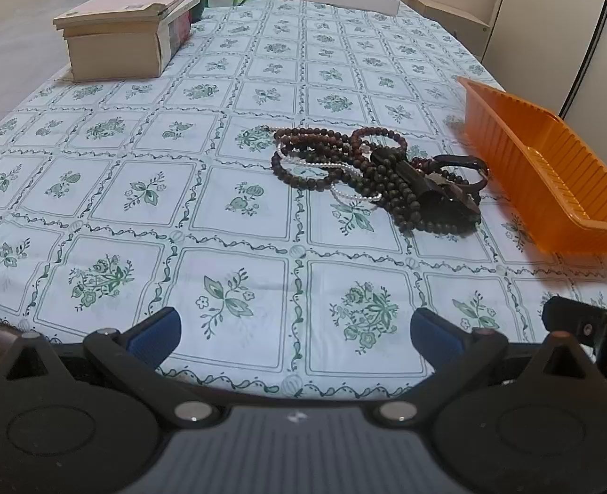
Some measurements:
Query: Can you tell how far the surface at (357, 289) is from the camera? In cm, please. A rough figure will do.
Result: Roughly 23 centimeters.
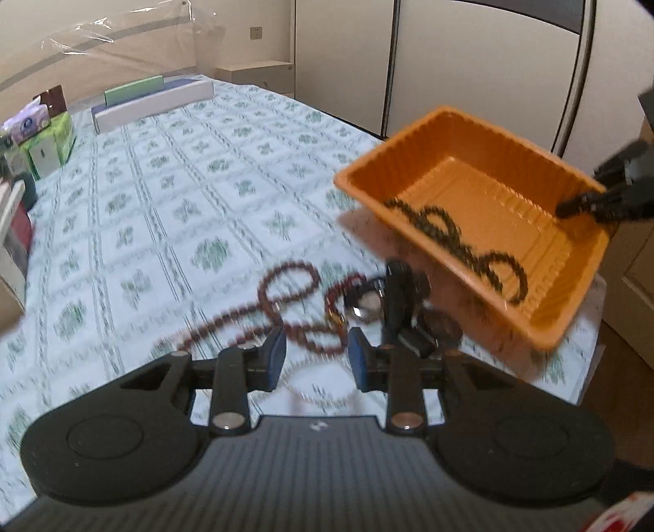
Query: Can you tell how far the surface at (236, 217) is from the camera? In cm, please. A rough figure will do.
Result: Roughly 35 centimeters.
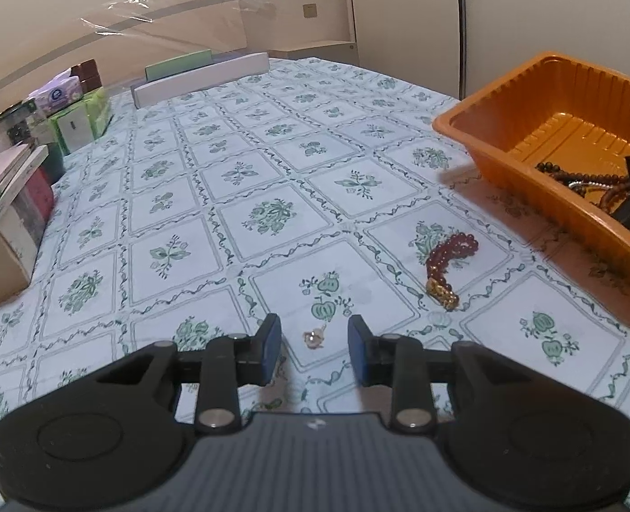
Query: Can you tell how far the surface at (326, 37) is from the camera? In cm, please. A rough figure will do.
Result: Roughly 180 centimeters.
